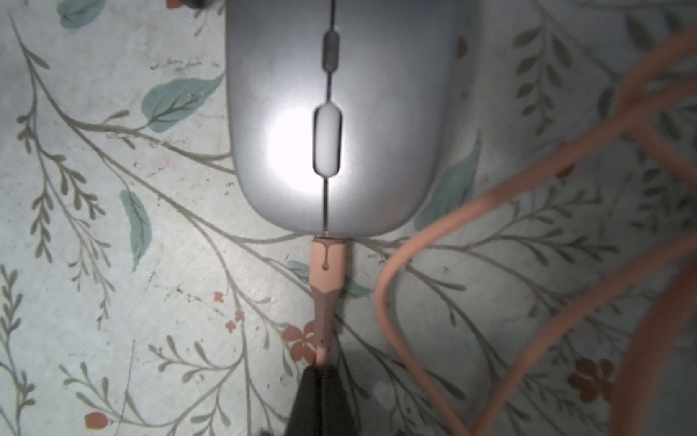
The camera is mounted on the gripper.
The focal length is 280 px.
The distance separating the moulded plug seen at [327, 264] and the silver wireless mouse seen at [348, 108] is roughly 40 millimetres.
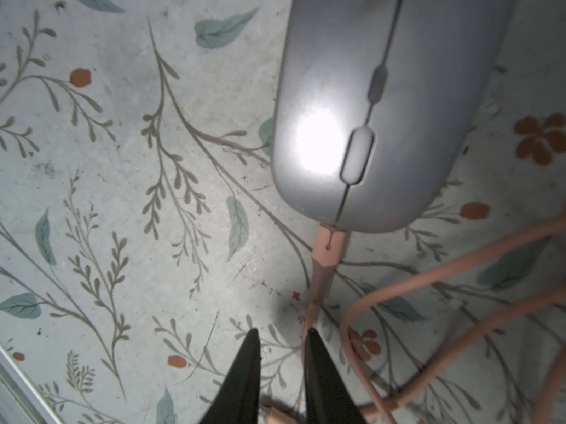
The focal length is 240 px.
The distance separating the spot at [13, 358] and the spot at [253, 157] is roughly 187 millimetres.
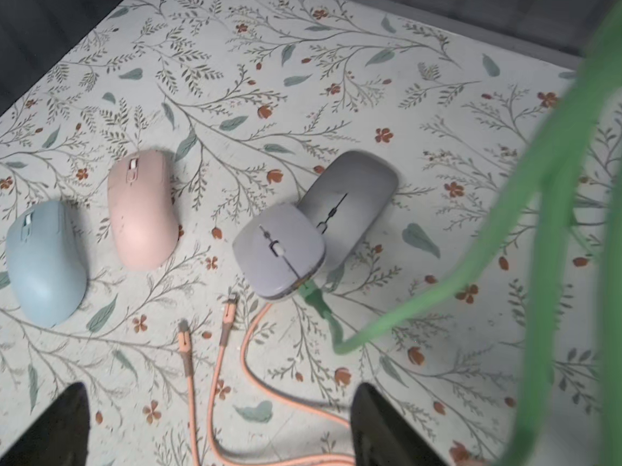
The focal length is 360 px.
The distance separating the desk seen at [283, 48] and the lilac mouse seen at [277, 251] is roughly 250 millimetres.
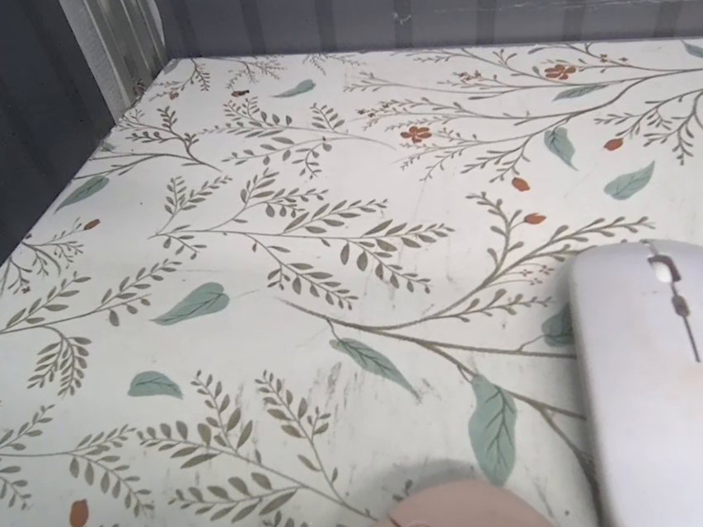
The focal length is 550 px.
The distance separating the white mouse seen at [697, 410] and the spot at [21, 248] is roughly 292 millimetres.
